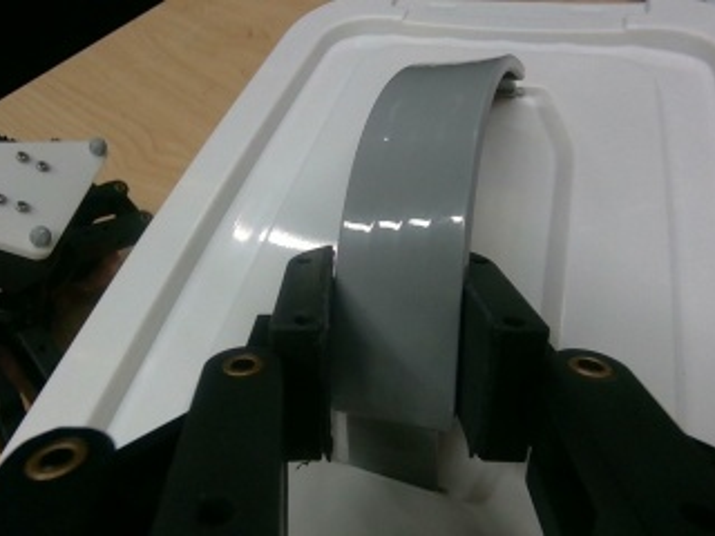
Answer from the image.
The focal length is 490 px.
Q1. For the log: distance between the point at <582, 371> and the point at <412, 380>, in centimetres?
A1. ~3.1 centimetres

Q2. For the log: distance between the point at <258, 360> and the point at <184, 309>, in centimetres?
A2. ~10.8 centimetres

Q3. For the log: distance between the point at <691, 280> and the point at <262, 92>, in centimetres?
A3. ~18.6 centimetres

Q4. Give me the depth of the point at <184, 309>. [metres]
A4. ~0.169 metres

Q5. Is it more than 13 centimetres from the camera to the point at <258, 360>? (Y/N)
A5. N

